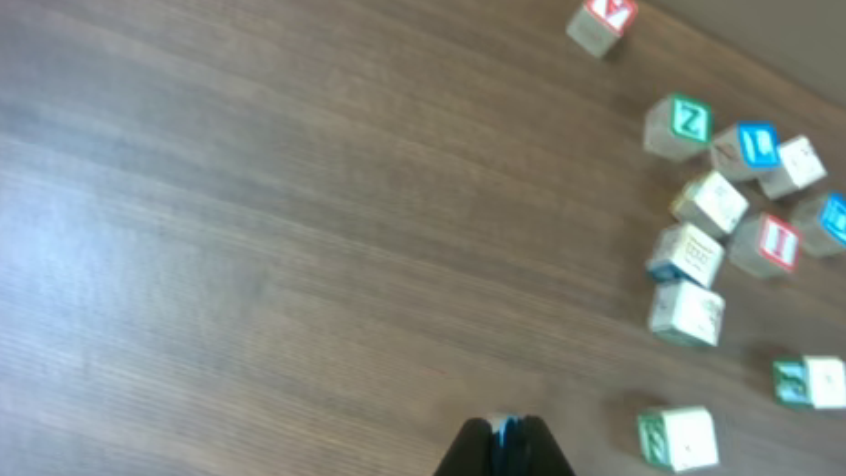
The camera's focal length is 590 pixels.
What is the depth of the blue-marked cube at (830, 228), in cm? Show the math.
Physical size ≈ 4.0 cm
Edges: (816, 197), (842, 252)
Size in pixels = √((842 − 816)² + (252 − 197)²) = 61 px
Depth = focal length × physical size ÷ size in pixels = 590 × 4.0 ÷ 61 = 38.7 cm
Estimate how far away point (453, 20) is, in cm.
37.5
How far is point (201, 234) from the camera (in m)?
0.299
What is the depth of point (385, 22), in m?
0.360
